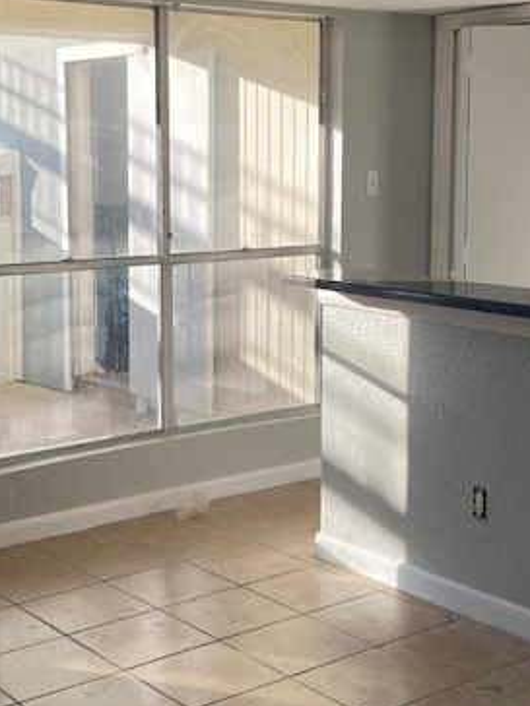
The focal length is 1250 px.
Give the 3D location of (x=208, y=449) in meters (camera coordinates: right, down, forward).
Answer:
(-0.24, 0.40, 5.27)

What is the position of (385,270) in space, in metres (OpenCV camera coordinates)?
(0.56, -0.38, 5.77)

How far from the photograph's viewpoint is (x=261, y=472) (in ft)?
17.9

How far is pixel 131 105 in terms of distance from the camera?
490cm

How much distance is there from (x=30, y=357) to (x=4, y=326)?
0.17m

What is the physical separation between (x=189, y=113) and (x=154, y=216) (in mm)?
455

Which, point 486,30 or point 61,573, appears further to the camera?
point 486,30

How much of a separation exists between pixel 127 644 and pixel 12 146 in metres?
1.90

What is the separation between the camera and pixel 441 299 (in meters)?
3.82

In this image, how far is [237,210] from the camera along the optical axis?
5.32 m

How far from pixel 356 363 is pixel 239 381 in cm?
125

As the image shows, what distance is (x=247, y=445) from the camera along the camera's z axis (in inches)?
212

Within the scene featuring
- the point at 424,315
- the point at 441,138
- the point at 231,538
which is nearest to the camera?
the point at 424,315

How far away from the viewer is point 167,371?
516 centimetres

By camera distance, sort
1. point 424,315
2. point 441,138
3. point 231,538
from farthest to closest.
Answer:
point 441,138 → point 231,538 → point 424,315

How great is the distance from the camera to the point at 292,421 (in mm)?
5558

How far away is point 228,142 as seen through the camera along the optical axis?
5223 millimetres

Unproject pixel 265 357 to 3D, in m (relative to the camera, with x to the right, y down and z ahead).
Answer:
(0.00, 0.02, 5.54)

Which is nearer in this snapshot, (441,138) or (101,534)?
(101,534)

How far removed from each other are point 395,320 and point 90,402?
1430 mm

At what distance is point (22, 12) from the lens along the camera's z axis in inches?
178

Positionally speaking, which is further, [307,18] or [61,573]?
[307,18]

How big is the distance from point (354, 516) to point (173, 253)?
1416 millimetres
